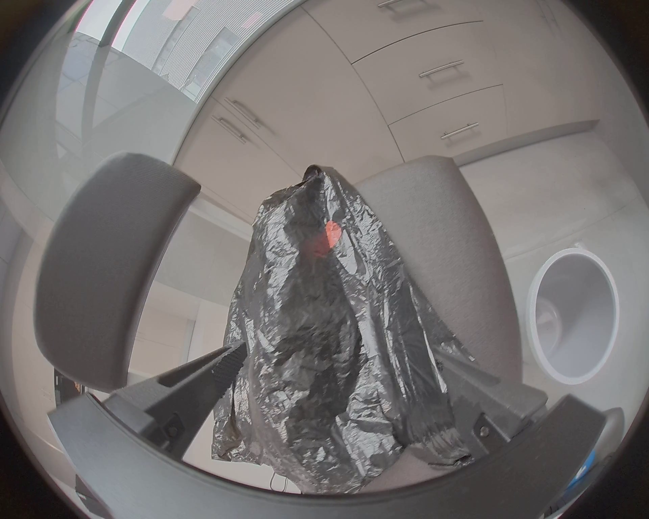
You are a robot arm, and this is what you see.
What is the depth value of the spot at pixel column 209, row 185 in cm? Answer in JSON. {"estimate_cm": 66.6}
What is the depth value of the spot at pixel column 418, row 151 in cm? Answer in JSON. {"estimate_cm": 52.5}
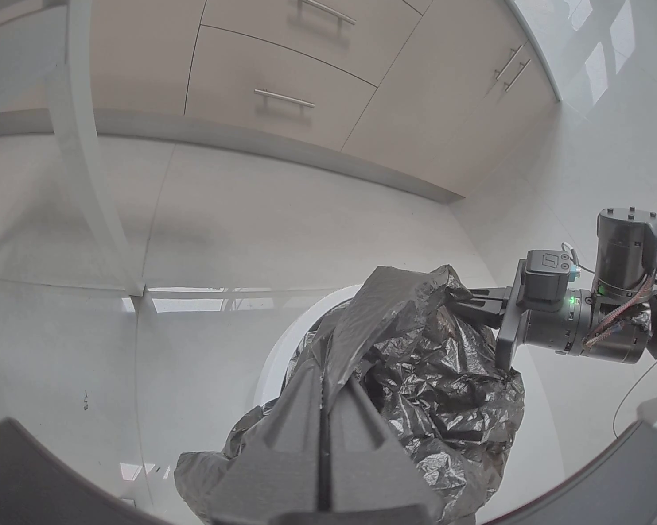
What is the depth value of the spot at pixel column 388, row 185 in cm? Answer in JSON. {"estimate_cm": 92.6}
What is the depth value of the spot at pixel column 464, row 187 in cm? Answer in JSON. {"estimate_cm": 98.5}
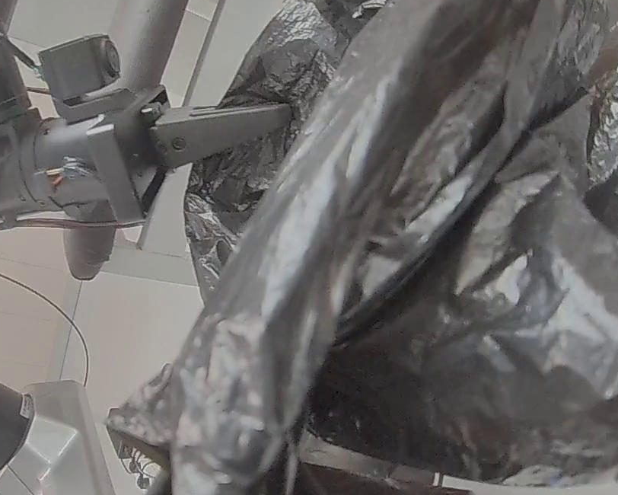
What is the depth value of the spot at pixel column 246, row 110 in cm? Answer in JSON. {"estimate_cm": 19.7}
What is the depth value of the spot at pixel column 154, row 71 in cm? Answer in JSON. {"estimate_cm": 24.4}
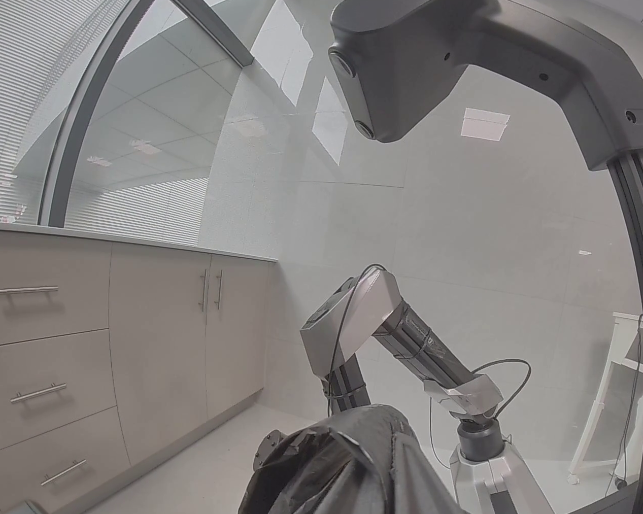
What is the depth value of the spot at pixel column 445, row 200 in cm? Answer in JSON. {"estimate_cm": 105.8}
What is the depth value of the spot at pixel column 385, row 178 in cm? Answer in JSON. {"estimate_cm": 117.5}
